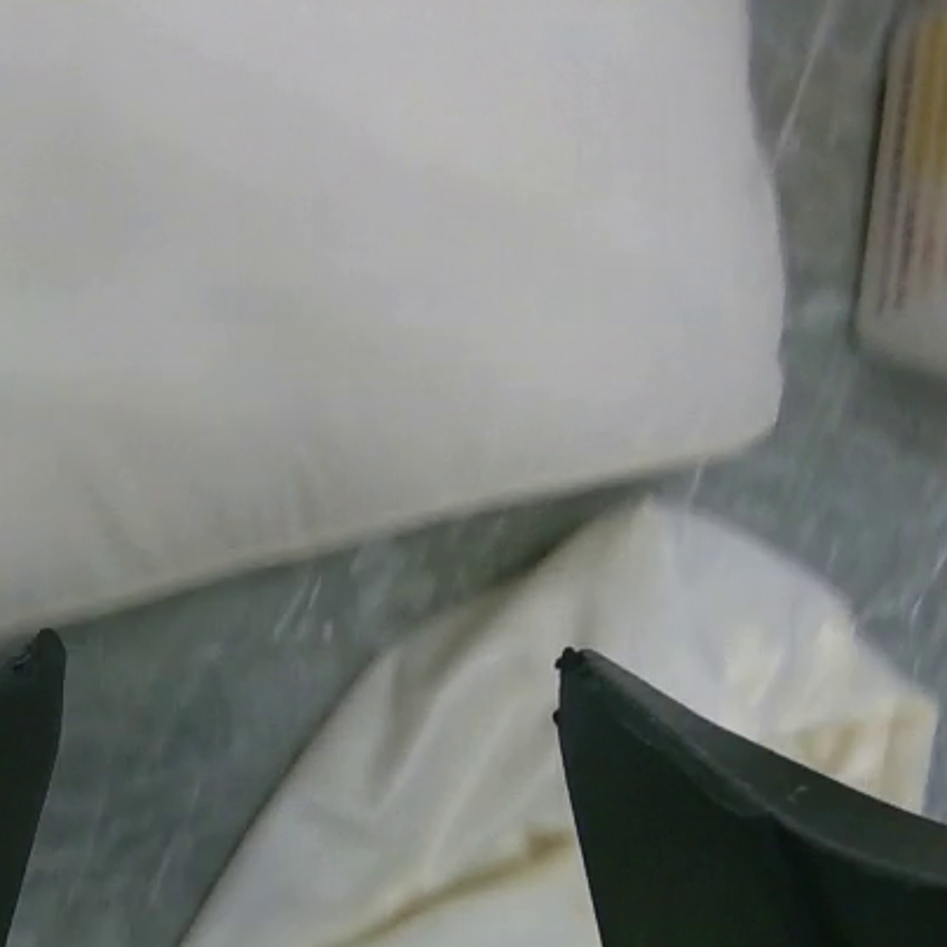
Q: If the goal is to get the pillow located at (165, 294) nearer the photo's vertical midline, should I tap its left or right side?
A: Left
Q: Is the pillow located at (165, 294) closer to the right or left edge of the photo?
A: Left
